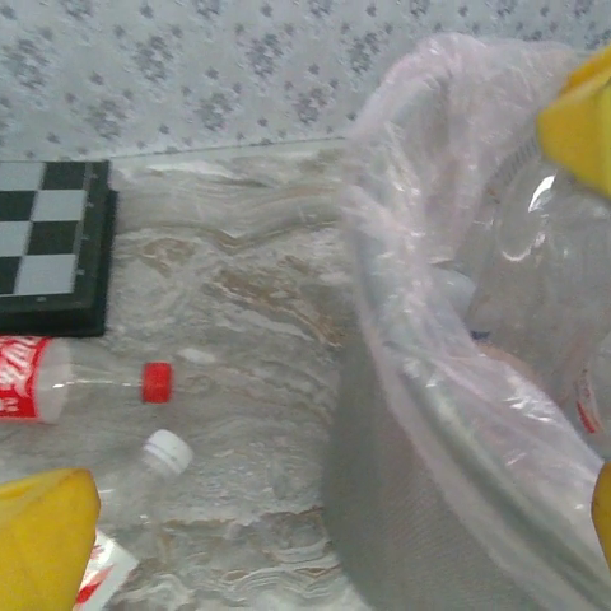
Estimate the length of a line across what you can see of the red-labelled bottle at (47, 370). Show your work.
Actual span ≈ 6.0 cm
Edges: (47, 337), (47, 423)
Span in the image = 423 − 337 = 86 px
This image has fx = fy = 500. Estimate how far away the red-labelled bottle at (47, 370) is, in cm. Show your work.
Distance from the camera = focal length × actual span / span in the image = 500 × 6.0 / 86 = 34.9 cm
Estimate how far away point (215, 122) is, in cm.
58.4
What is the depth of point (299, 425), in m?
0.403
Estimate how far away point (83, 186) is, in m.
0.464
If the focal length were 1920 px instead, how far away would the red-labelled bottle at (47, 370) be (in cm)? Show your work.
Distance from the camera = focal length × actual span / span in the image = 1920 × 6.0 / 86 = 134.0 cm
